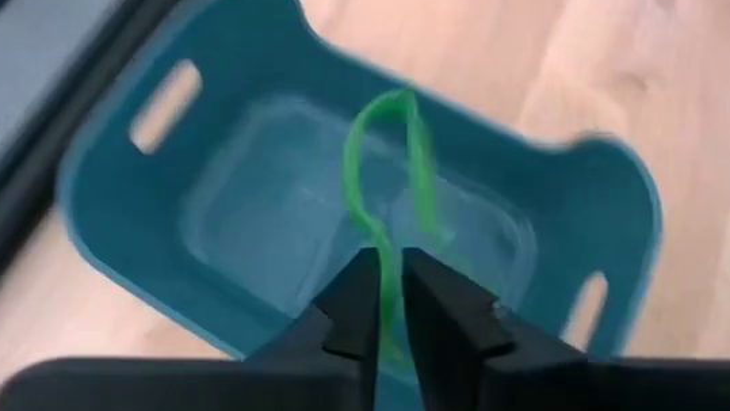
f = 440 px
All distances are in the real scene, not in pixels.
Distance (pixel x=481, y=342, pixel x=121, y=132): 120 millimetres
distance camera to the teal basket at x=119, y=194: 135 millimetres
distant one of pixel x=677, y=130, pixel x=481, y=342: pixel x=677, y=130
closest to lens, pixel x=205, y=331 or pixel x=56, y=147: pixel x=205, y=331
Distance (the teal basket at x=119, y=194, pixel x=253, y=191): 52 millimetres
